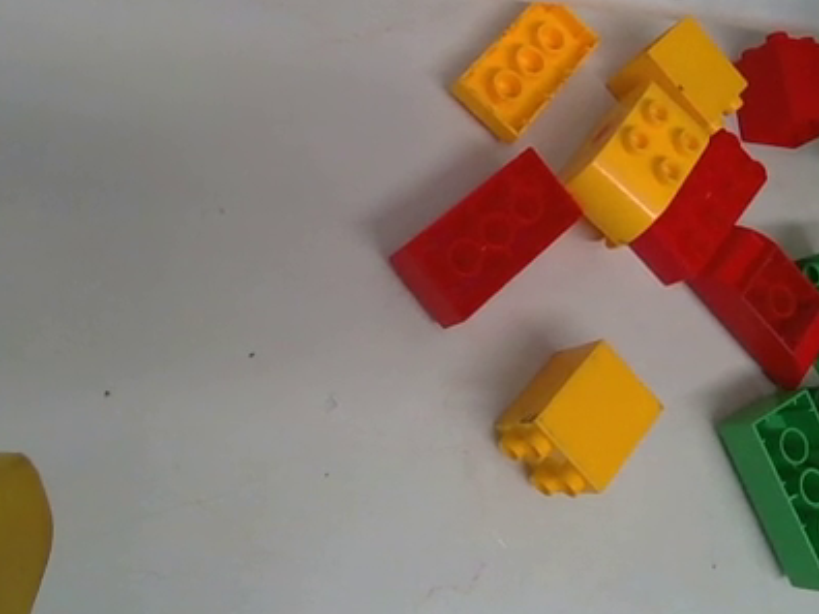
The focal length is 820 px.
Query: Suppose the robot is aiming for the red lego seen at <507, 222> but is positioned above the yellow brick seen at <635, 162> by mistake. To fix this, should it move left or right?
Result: left
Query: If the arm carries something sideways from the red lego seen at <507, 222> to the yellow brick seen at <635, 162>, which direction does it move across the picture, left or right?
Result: right
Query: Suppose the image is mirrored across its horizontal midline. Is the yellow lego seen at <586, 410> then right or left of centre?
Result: right
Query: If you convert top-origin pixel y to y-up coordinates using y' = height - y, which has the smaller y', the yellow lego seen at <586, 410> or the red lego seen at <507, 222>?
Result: the yellow lego
